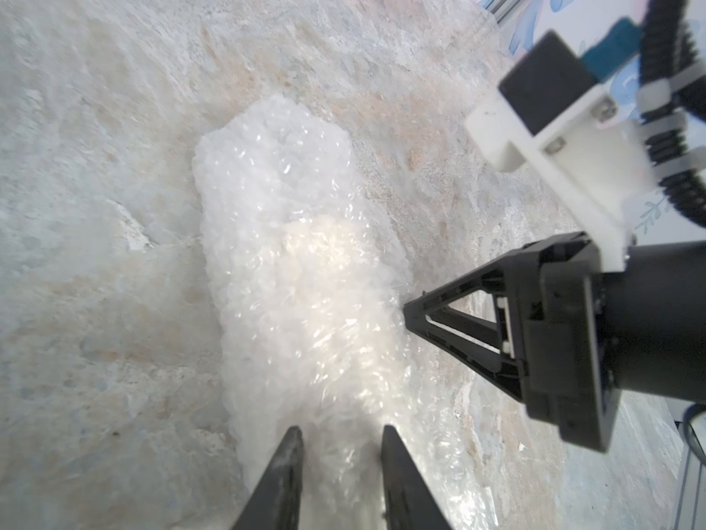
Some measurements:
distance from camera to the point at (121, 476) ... 10.3 cm
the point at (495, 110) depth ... 13.8 cm
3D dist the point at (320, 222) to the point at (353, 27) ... 22.5 cm
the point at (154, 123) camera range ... 14.7 cm
